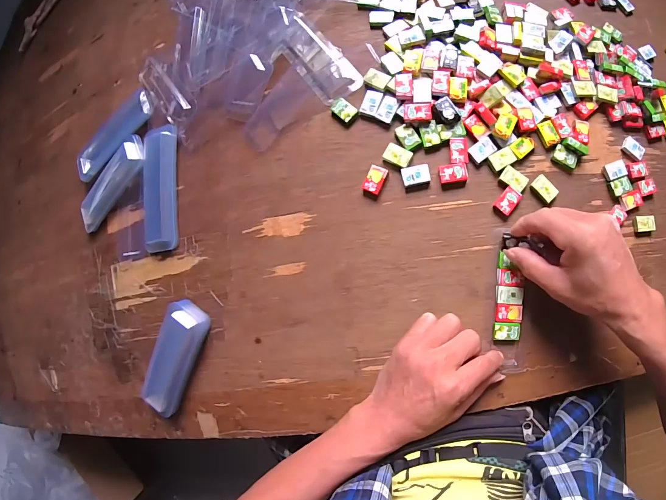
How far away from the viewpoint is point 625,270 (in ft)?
0.735

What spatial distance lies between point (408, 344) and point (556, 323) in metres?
0.151

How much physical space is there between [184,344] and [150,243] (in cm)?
12.0

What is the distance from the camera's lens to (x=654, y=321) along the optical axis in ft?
0.699

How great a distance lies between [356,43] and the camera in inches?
14.21

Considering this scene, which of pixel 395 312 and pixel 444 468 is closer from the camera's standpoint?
pixel 444 468

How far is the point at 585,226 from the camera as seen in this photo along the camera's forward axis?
23.3cm

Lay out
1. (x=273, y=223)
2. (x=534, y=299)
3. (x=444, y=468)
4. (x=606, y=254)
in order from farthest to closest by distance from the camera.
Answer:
(x=273, y=223)
(x=534, y=299)
(x=444, y=468)
(x=606, y=254)

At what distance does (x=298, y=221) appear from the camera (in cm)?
37.0

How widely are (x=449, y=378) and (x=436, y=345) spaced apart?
31 mm

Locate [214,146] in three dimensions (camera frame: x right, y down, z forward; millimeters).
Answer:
(-136, -115, 393)

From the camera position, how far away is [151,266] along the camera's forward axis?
408 millimetres

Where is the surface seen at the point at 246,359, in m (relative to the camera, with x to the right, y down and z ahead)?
(-0.096, 0.111, 0.382)

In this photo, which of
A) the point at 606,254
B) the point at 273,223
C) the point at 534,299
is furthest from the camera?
the point at 273,223

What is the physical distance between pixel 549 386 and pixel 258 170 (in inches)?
14.72

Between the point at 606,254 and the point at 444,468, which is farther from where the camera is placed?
the point at 444,468

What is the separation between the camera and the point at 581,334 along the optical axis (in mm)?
302

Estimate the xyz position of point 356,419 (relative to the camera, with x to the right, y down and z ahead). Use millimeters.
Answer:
(17, 154, 321)

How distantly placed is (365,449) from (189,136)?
37.4cm

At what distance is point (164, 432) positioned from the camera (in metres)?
0.408

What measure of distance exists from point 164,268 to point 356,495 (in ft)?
1.025

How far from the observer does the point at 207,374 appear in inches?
15.44
